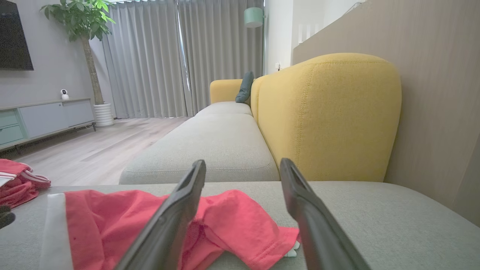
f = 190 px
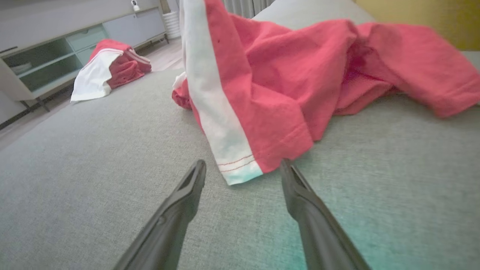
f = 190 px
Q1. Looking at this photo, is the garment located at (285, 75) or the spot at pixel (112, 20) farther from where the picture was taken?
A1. spot at pixel (112, 20)

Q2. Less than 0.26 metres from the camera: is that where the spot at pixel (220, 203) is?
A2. Yes.

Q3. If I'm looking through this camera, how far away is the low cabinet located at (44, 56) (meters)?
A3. 1.63

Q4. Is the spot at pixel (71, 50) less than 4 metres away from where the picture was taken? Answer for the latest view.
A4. Yes.

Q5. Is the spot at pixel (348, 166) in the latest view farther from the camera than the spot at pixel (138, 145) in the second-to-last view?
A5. No.

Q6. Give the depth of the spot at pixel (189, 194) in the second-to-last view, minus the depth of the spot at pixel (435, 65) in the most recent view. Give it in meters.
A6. -0.07

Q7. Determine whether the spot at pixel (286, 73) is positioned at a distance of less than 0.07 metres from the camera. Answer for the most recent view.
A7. No.

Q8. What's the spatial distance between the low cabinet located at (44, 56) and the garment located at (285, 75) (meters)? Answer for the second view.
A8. 2.42

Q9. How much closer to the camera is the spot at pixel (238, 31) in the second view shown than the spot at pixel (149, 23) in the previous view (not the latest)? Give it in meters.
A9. 3.28

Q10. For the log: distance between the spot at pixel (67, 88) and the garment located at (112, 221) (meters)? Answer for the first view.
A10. 3.60

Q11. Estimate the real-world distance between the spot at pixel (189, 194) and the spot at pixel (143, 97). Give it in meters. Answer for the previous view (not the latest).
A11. 4.24

